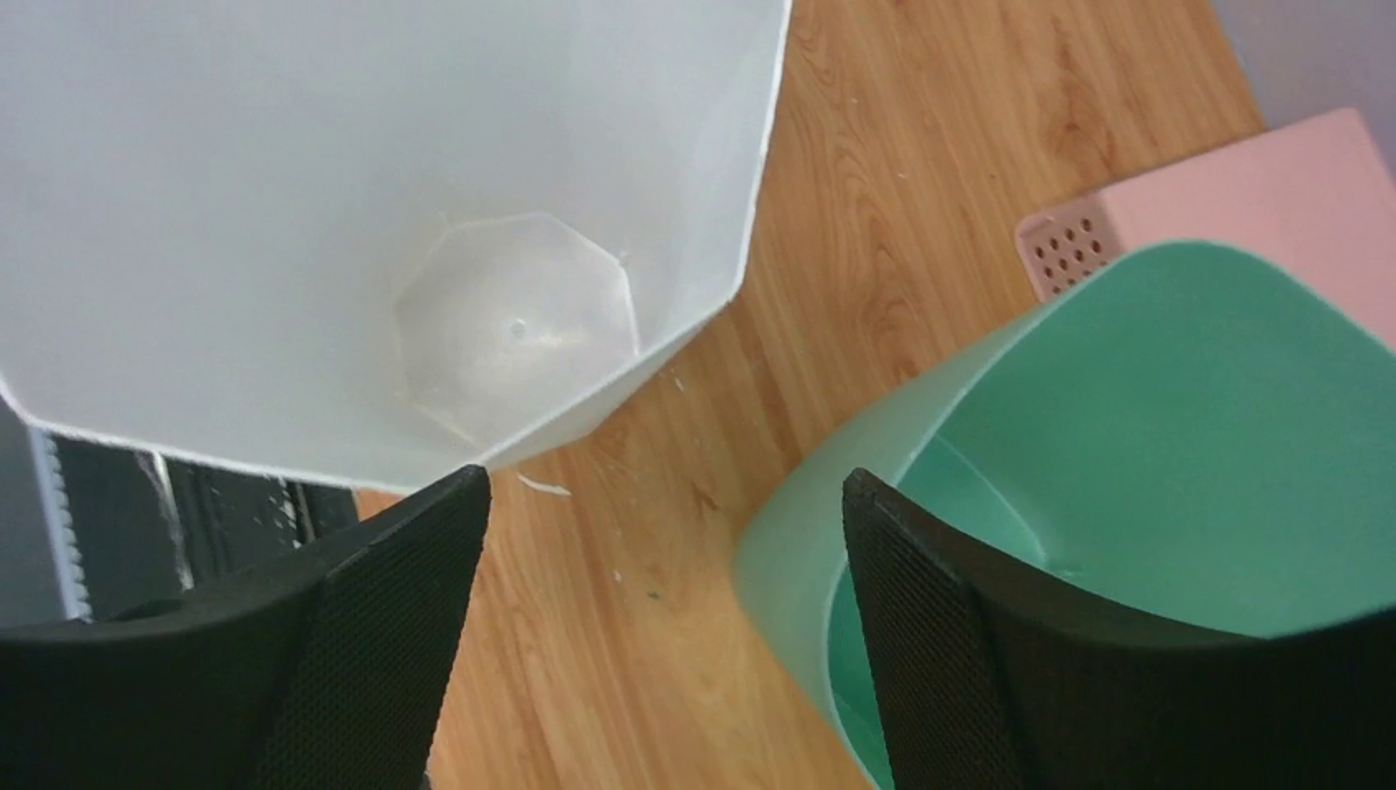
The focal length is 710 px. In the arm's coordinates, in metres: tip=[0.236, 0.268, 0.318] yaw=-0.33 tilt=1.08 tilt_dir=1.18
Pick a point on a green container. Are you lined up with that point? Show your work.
Green container: pixel (1146, 440)
Where the gripper would land, going straight down: (630, 523)
Gap right in the picture ≈ 0.234 m
Gap up in the picture ≈ 0.035 m
Picture right, in the arm's axes = (cos(yaw), sin(yaw)) = (cos(-0.33), sin(-0.33)) = (0.946, -0.324)
Picture up, in the arm's axes = (-sin(yaw), cos(yaw)) = (0.324, 0.946)
Move = gap right × picture right + gap up × picture up = 0.234 × (0.946, -0.324) + 0.035 × (0.324, 0.946) = (0.233, -0.043) m
New position = tip + move = (0.236, 0.268) + (0.233, -0.043) = (0.469, 0.225) m
Length of the move = √(0.233² + (-0.043)²) = 0.237 m
Lined up (within 0.02 m)? 0.237 ≥ 0.02, so no
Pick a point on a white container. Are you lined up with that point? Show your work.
White container: pixel (376, 214)
Where the gripper would land, going straight down: (630, 523)
Gap right in the picture ≈ -0.142 m
Gap up in the picture ≈ 0.159 m
Picture right, in the arm's axes = (cos(yaw), sin(yaw)) = (cos(-0.33), sin(-0.33)) = (0.946, -0.324)
Picture up, in the arm's axes = (-sin(yaw), cos(yaw)) = (0.324, 0.946)
Move = gap right × picture right + gap up × picture up = -0.142 × (0.946, -0.324) + 0.159 × (0.324, 0.946) = (-0.083, 0.196) m
New position = tip + move = (0.236, 0.268) + (-0.083, 0.196) = (0.153, 0.464) m
Length of the move = √((-0.083)² + 0.196²) = 0.213 m
Lined up (within 0.02 m)? 0.213 ≥ 0.02, so no
